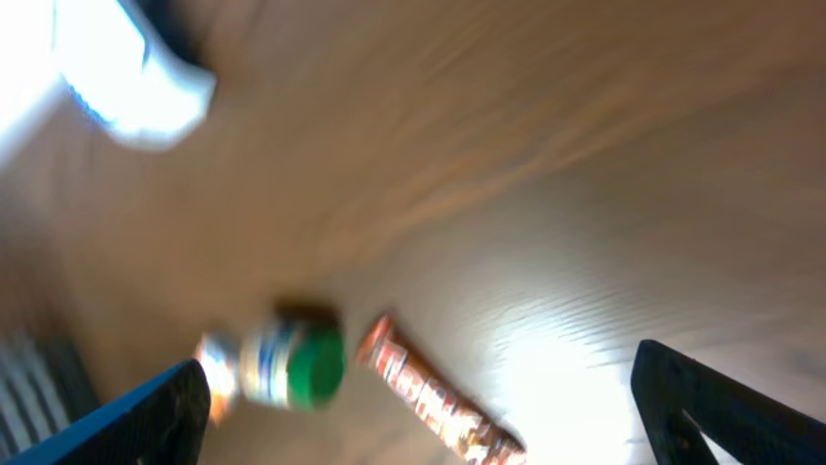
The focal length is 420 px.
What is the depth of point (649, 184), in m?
0.300
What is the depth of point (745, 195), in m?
0.280
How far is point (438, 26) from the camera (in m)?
0.337
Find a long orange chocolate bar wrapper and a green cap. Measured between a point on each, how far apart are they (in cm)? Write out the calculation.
Long orange chocolate bar wrapper: at (457, 420), depth: about 38.0 cm
Green cap: at (316, 366), depth: about 39.7 cm
Gap in the image plane: about 13.9 cm
Depth gap = 39.7 - 38.0 = 1.7 cm
Distance = sqrt(gap in the image plane^2 + depth gap^2) = sqrt(13.9^2 + 1.7^2) = 14.0 cm
